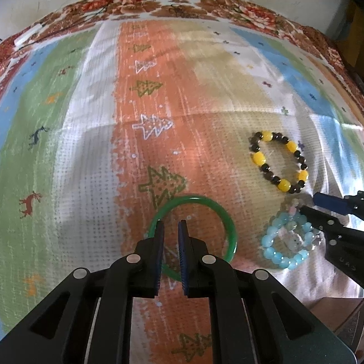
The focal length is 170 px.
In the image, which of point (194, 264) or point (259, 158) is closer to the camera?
point (194, 264)

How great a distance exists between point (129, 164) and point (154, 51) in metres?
0.23

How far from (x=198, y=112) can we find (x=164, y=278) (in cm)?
17.2

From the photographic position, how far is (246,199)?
0.504 feet

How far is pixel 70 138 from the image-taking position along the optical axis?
0.15 meters

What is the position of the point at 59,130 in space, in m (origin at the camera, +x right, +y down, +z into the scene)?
(-0.139, -0.061, 0.154)

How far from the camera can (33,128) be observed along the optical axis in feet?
0.49

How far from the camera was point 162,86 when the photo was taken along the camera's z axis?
0.20m

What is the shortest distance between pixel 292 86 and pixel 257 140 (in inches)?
8.27

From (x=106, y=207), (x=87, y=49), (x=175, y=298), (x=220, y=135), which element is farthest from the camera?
(x=87, y=49)

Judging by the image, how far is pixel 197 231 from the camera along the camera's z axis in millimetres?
138

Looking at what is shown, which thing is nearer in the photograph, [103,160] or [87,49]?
[103,160]

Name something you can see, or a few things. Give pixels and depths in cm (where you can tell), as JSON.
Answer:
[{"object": "green bangle", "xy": [191, 199]}, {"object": "yellow-and-black bead bracelet", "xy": [258, 158]}, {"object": "blue bead bracelet", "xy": [270, 251]}, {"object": "striped cloth", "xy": [69, 167], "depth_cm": 14.0}]

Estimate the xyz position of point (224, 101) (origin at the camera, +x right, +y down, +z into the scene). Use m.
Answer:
(0.055, -0.101, 0.195)

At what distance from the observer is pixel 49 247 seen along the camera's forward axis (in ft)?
0.36

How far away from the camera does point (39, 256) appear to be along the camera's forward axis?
104mm

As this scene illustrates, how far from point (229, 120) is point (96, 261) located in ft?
0.64

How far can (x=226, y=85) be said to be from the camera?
0.21 m
